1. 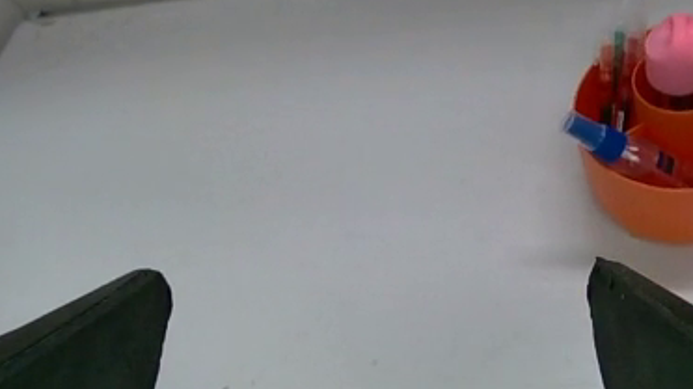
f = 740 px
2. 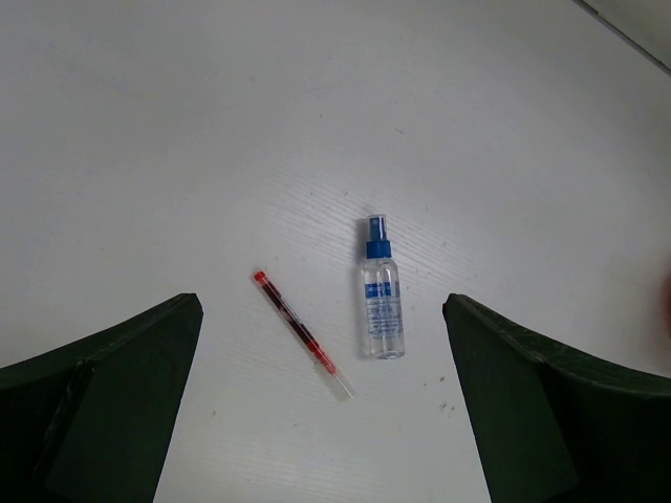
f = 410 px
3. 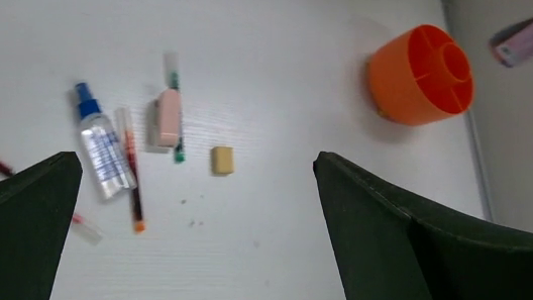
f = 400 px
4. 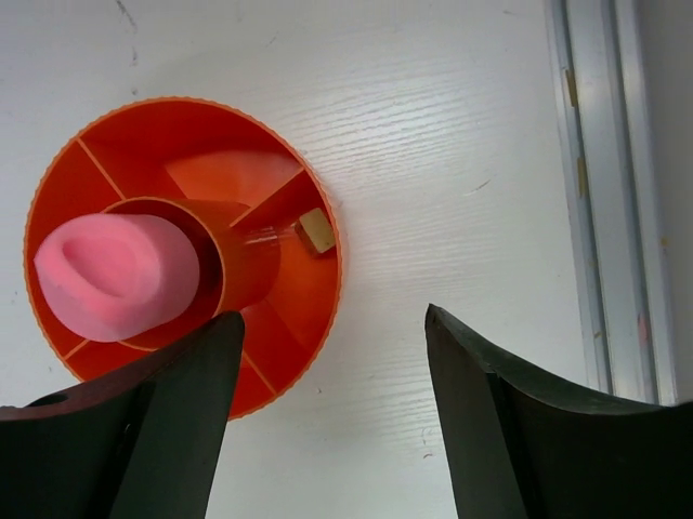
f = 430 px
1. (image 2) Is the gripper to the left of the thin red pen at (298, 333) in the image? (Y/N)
N.
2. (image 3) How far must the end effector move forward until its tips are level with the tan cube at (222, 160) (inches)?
The gripper's remaining advance to be level with the tan cube at (222, 160) is 7.3 inches.
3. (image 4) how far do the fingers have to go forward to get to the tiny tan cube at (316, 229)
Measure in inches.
Looking down the gripper's axis, the fingertips are behind the tiny tan cube at (316, 229) by 3.3 inches.
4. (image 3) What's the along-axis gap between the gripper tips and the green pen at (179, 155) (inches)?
The approach depth from the fingertips to the green pen at (179, 155) is about 7.1 inches.
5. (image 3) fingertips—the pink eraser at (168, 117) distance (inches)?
The pink eraser at (168, 117) sits 11.8 inches from the gripper's fingertips.
